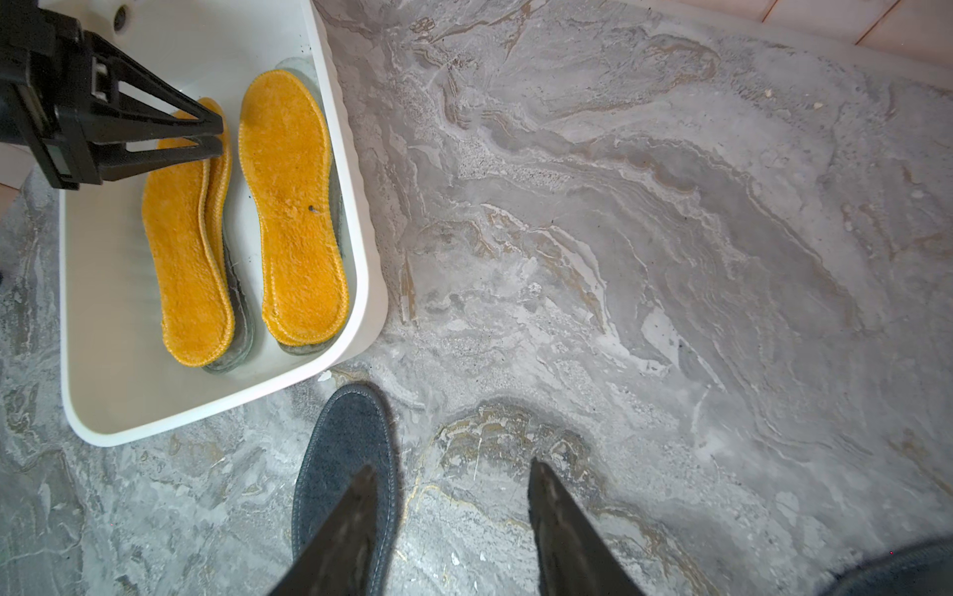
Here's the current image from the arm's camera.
How much left-right adjustment before the fingers are lined up with the yellow insole at [283, 127]?
[A] left by 5.8 inches
[B] right by 5.8 inches
[A]
How far do you have to raise or lower the gripper, in its own frame, to point straight at the yellow insole at [283, 127]?
[A] up by 3.1 inches
[B] down by 3.1 inches
[A]
how far forward along the gripper's pointing direction is the yellow insole at [283, 127] relative to the finger tips
[A] 9.6 inches
[B] 17.0 inches
[C] 5.4 inches
[A]
